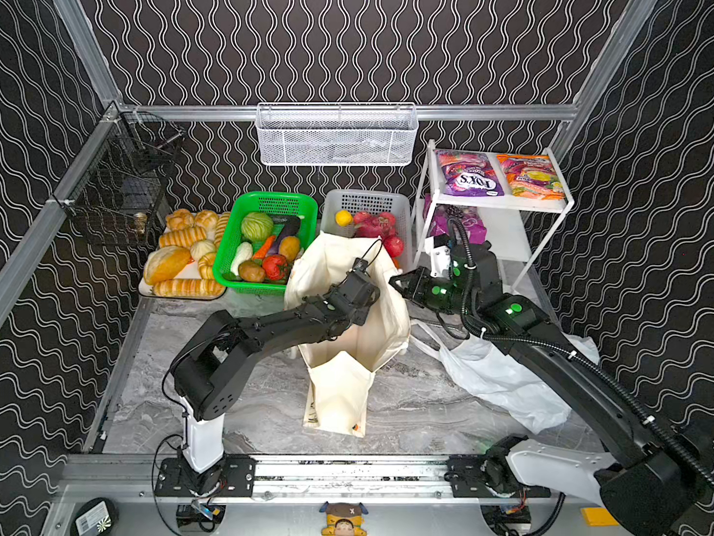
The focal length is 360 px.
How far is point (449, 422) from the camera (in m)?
0.83
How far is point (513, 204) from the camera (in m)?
0.80
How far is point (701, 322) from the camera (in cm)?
63.3
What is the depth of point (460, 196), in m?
0.81
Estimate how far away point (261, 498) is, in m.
0.74
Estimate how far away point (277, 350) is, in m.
0.57
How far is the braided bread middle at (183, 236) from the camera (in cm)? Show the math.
True size ≈ 14.1 cm
Edges: (160, 240), (206, 233)
Size in the image = √((206 - 160)² + (240 - 233)²) = 47 px
Distance from the camera = focal length × true size / size in the image = 360 × 14.1 / 47 = 108.0 cm
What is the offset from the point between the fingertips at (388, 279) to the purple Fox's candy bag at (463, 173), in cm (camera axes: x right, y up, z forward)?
17.5, 23.3, 4.8
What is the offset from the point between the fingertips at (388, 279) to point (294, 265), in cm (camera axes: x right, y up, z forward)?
-19.8, 2.9, 0.7
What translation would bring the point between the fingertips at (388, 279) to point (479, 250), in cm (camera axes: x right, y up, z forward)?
11.2, 5.6, -18.0
